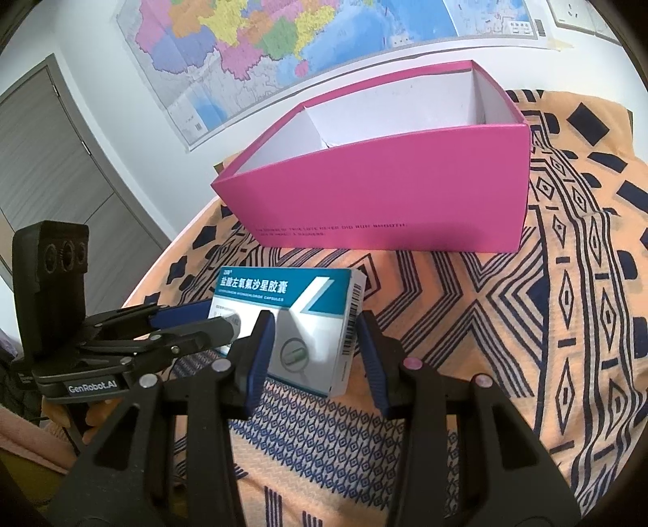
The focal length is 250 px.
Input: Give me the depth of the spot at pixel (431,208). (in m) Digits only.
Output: 0.159
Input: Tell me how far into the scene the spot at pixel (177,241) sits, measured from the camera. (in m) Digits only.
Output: 0.492
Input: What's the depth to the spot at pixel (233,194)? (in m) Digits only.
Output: 0.247
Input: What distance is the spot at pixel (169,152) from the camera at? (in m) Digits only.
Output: 0.745
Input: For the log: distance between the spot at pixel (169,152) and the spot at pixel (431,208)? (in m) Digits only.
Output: 0.912
